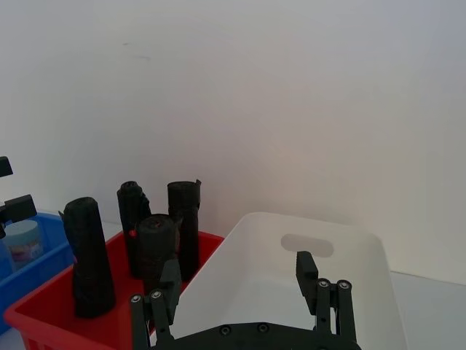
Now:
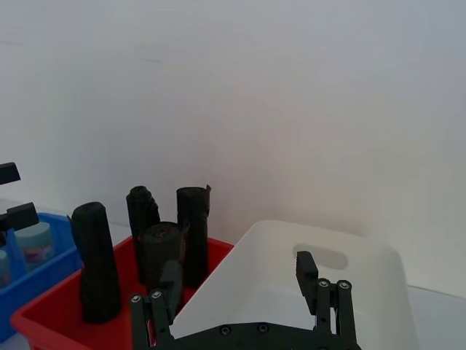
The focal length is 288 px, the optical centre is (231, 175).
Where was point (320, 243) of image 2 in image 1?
[308, 233]
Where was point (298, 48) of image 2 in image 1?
[284, 45]
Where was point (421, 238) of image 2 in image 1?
[402, 226]
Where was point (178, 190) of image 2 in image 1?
[168, 184]
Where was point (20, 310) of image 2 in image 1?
[12, 306]
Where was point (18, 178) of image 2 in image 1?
[11, 172]
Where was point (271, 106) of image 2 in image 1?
[258, 102]
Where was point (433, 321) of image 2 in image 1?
[412, 303]
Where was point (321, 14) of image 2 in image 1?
[306, 13]
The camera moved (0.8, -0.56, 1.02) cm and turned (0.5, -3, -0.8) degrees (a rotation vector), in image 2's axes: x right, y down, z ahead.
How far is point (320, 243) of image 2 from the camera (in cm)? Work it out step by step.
Same point in image 1: (308, 233)
Lens distortion: small
Corrected for the turn = (308, 233) rotated by (-0.5, 3, 0.8) degrees = (324, 238)
Shift in y = 238 - 243 = -5 px, too small to triangulate
Depth by eye: about 41.5 cm
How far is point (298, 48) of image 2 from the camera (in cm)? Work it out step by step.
Same point in image 1: (284, 45)
Lens distortion: small
Corrected for the turn = (284, 45) rotated by (-0.5, 3, 0.8) degrees = (301, 47)
Shift in x = 301 - 298 = 3 px, too small to triangulate
Depth by eye: about 41.7 cm
